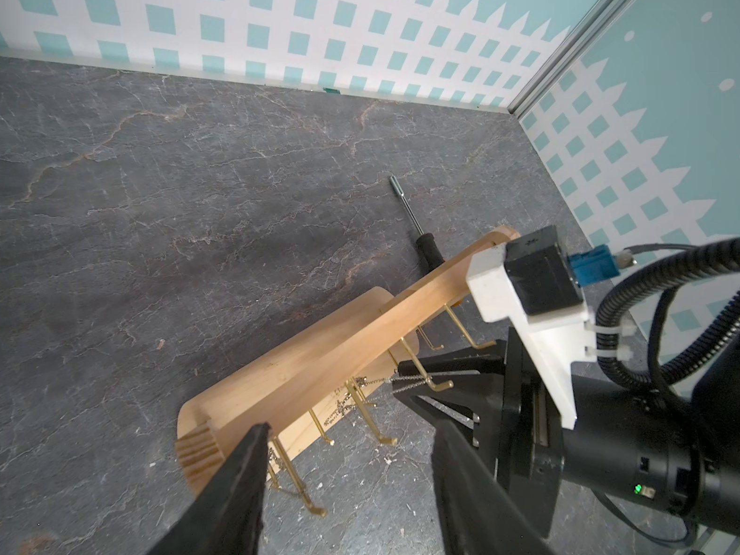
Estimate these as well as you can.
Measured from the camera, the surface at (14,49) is 13.1 in away.
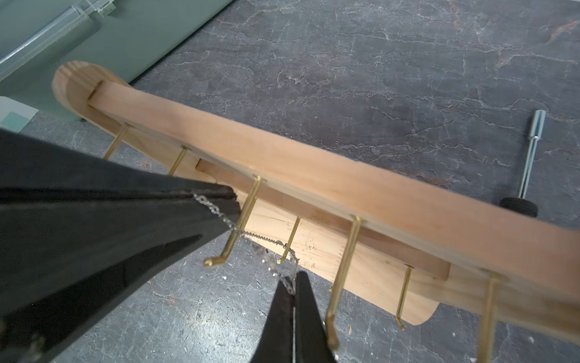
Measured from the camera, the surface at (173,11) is 13.4 in away.
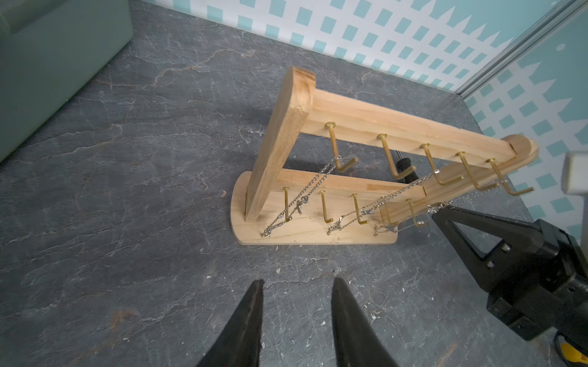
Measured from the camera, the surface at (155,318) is 7.4 in away.
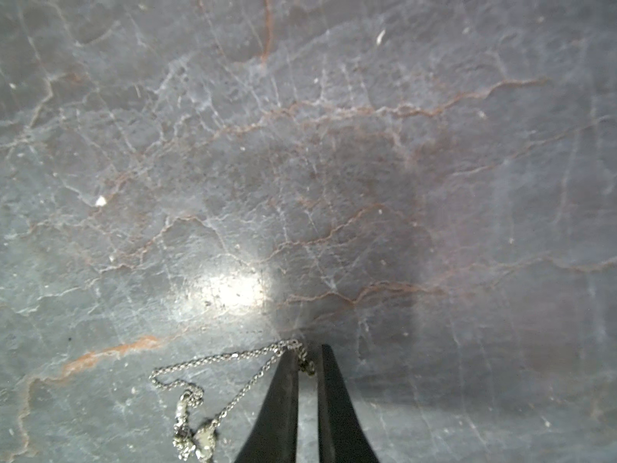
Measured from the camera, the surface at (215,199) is 3.6 in away.
